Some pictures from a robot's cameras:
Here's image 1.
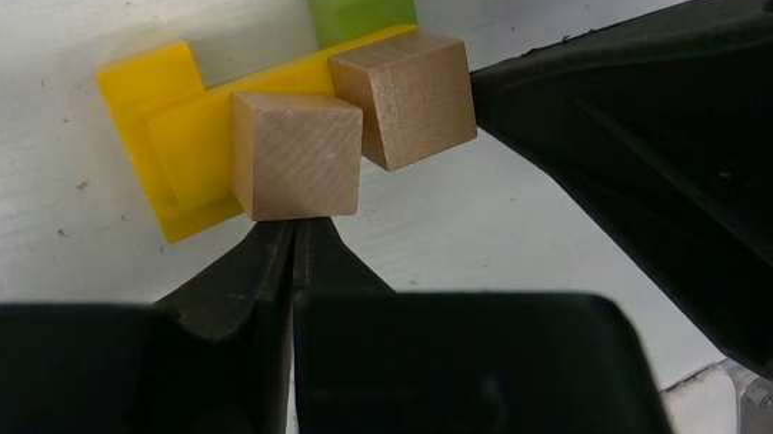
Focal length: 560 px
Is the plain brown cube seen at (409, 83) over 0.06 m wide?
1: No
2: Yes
1

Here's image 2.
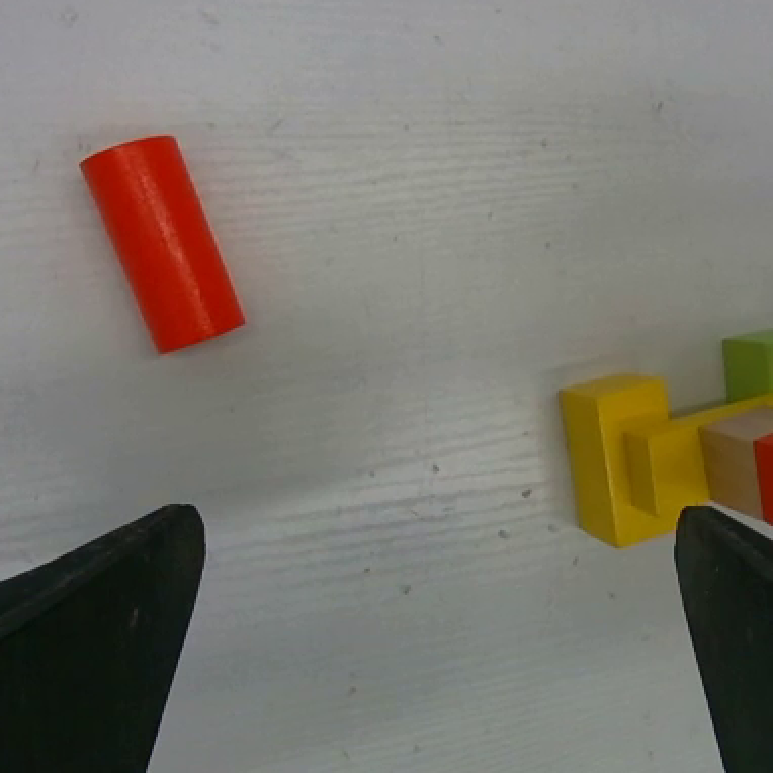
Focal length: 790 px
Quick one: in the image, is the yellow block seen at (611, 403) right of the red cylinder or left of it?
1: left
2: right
2

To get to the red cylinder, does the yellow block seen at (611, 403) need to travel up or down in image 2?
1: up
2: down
1

